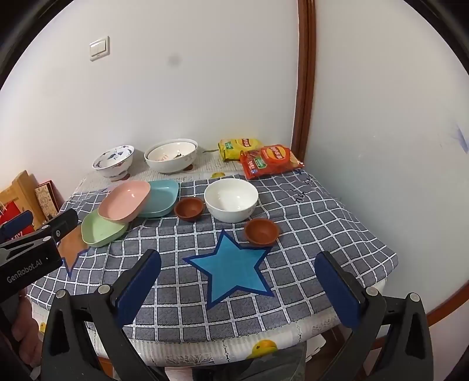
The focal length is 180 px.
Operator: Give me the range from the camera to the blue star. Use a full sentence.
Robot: From the viewpoint of this photo, the blue star is 0.321 m away.
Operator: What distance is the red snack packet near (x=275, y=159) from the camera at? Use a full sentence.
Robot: The distance from the camera to the red snack packet near (x=275, y=159) is 0.554 m.
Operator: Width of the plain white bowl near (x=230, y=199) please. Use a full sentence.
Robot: The physical width of the plain white bowl near (x=230, y=199) comes out to 0.118 m.
